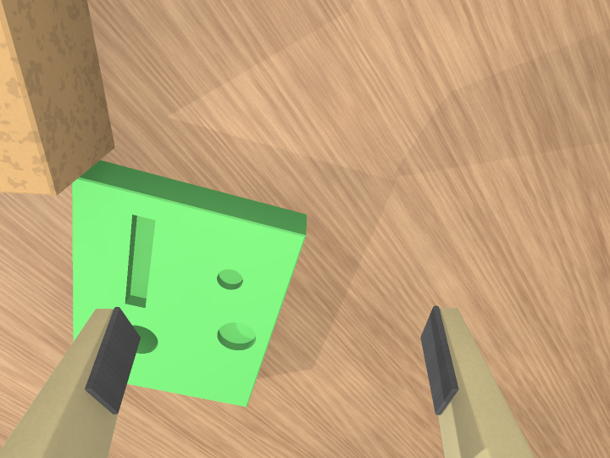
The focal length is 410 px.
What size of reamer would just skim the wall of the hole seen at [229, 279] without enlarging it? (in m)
0.009
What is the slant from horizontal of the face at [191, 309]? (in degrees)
0
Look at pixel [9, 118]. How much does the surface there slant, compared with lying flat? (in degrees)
0
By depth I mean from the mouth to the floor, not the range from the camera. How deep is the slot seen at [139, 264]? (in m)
0.005
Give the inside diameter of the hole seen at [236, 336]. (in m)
0.015
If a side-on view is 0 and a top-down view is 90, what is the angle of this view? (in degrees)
59
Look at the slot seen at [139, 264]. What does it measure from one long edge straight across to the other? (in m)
0.007
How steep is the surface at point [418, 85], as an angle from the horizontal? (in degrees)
0
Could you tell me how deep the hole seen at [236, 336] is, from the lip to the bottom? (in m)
0.003
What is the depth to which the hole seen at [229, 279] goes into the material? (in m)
0.003
